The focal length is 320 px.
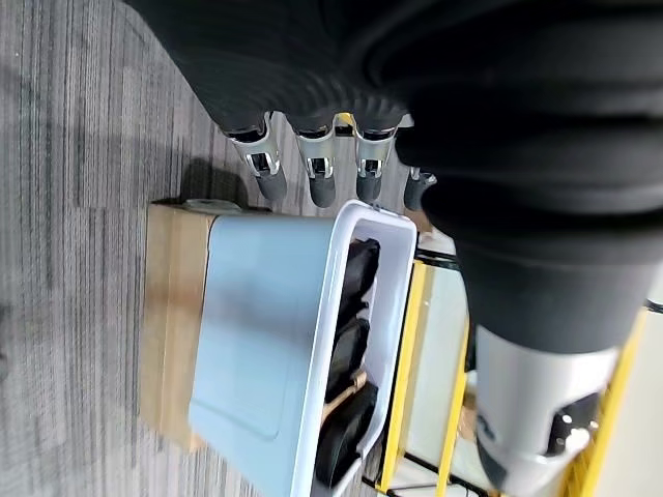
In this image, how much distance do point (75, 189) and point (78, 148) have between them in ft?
0.19

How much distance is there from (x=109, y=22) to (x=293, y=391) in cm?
56.4

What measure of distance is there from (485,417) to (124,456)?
79.6 centimetres

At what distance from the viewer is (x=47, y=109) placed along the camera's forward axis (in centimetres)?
41.3

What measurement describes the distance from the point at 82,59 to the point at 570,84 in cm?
59.2

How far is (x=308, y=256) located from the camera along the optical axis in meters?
0.42

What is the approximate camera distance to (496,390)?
6.7 centimetres

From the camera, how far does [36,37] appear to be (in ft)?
1.26

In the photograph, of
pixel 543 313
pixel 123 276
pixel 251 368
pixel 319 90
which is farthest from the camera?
pixel 123 276

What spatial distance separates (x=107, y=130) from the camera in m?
0.48

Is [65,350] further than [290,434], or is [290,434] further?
[65,350]

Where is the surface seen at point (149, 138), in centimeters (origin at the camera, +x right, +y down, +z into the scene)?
(-30.6, -21.0, 52.8)

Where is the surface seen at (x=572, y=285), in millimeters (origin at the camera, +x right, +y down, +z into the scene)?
(37, 3, 52)

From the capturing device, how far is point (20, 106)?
15.38 inches

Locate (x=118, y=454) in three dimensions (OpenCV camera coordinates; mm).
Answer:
(-422, 358, 623)

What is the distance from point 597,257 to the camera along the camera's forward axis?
0.05 m

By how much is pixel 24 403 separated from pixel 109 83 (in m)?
0.48

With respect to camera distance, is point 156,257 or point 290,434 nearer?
point 290,434

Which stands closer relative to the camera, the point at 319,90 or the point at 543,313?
the point at 543,313

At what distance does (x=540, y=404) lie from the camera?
0.200ft

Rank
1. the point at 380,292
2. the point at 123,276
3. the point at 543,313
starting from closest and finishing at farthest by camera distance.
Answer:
the point at 543,313 < the point at 123,276 < the point at 380,292

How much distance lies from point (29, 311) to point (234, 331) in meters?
0.28

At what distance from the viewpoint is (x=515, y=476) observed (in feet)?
0.23
